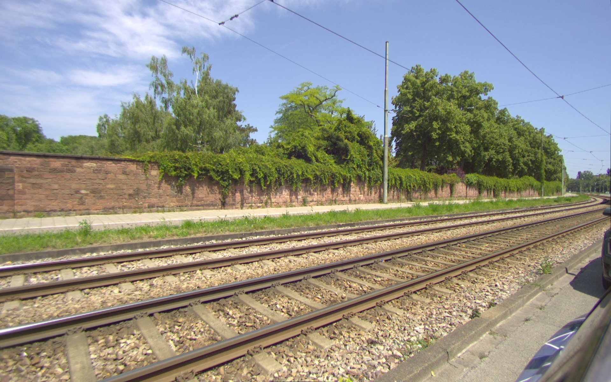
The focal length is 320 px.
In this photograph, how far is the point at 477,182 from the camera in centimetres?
3711

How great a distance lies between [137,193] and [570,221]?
67.3 feet

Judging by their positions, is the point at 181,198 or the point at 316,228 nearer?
the point at 316,228

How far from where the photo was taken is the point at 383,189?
2381 cm

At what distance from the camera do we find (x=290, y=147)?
18722 mm

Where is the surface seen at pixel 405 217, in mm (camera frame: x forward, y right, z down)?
(14139, 4669, 1308)

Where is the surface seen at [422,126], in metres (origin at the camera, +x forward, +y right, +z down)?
(40.97, 15.74, -7.58)

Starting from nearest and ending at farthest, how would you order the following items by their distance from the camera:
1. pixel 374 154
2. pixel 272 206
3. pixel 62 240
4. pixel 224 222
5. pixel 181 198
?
pixel 62 240 < pixel 224 222 < pixel 181 198 < pixel 272 206 < pixel 374 154

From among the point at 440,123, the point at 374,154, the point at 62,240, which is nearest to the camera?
the point at 62,240

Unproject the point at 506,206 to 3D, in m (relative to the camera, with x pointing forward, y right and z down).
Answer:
(22.80, 14.76, 1.33)

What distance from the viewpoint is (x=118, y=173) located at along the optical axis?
12.2 m

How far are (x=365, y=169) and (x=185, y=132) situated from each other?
16015 millimetres

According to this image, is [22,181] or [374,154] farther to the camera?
[374,154]

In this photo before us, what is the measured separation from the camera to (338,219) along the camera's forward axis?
38.9 feet

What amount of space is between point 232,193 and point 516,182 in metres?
48.4

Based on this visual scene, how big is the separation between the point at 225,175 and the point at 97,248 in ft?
27.2

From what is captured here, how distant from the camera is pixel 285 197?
57.4 feet

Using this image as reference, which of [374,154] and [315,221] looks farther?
[374,154]

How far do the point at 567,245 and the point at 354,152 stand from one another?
13.6m

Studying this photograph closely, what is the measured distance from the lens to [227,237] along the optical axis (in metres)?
8.62

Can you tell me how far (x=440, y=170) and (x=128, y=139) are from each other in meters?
38.3

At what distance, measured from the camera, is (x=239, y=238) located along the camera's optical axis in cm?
879

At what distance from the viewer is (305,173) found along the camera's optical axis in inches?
713
